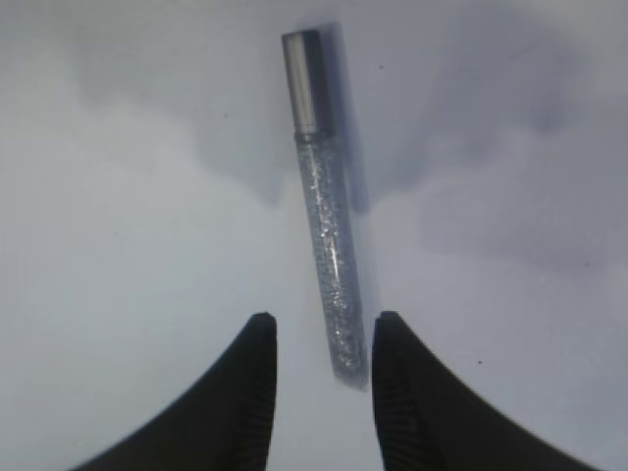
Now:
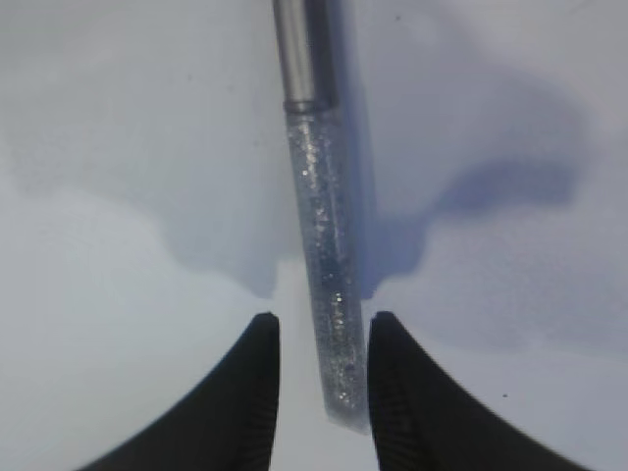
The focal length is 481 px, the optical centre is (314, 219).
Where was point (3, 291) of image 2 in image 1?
[85, 278]
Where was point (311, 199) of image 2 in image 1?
[316, 206]
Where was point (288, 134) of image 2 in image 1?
[298, 158]
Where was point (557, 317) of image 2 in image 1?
[519, 299]
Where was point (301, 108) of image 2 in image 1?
[307, 139]
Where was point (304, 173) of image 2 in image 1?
[310, 187]
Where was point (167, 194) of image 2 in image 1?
[208, 203]
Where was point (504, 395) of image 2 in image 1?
[479, 363]
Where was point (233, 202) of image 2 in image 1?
[257, 209]
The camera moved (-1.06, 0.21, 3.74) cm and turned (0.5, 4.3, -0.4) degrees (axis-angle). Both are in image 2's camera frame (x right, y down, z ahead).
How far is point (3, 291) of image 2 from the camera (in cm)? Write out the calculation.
Same point in image 1: (85, 278)
Lens distortion: small
With the camera's turn undone = (85, 278) rotated by (-0.5, -4.3, 0.4) degrees = (38, 283)
Shift in x = 38 - 3 = 35 px
Pixels from centre = 38 - 314 = -276 px
Depth = (focal length * move right - pixels from centre * move ahead) / shift = (481 * (-1.06) - (-276) * 3.74) / 35 = (-509.86 - (-1032.24)) / 35 = 522.38 / 35 = 14.9 cm
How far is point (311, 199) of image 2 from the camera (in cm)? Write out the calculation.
Same point in image 1: (316, 206)
Lens distortion: small
With the camera's turn undone = (316, 206) rotated by (-0.5, -4.3, 0.4) degrees = (280, 210)
Shift in x = 280 - 311 = -31 px
Pixels from centre = 280 - 314 = -34 px
Depth = (focal length * move right - pixels from centre * move ahead) / shift = (481 * (-1.06) - (-34) * 3.74) / (-31) = (-509.86 - (-127.16)) / (-31) = -382.7 / (-31) = 12.3 cm
